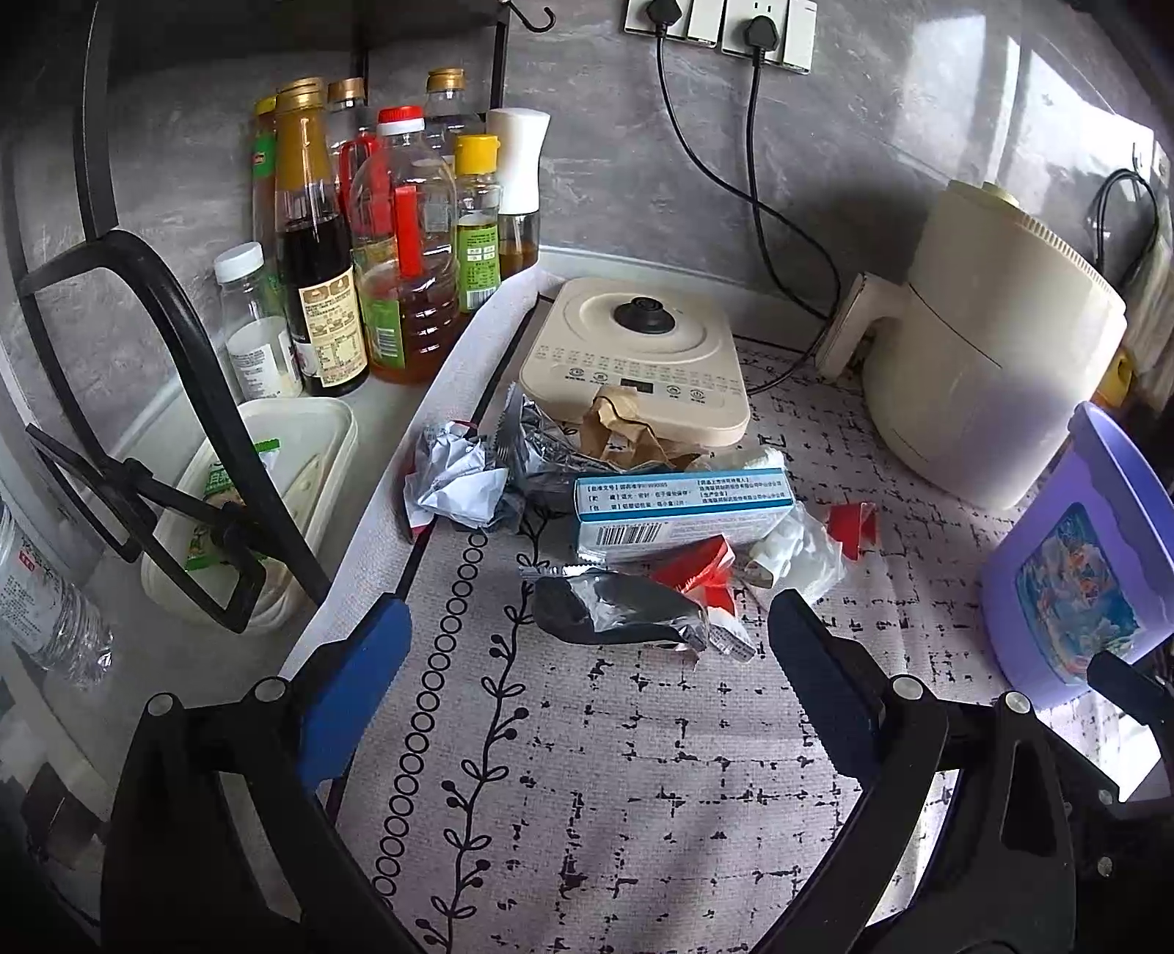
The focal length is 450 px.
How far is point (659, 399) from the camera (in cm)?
31.2
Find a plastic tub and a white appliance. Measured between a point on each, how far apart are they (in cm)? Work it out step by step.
Plastic tub: pixel (307, 425), depth ≈ 27.8 cm
White appliance: pixel (662, 343), depth ≈ 36.8 cm
Gap across the image ≈ 27.4 cm
Depth gap = 36.8 − 27.8 = 9.0 cm
Distance = √(gap across the image² + depth gap²) = √(27.4² + 9.0²) = 28.8 cm
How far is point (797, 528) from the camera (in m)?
0.237
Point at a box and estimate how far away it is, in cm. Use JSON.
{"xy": [629, 518], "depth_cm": 19.4}
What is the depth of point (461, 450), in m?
0.224
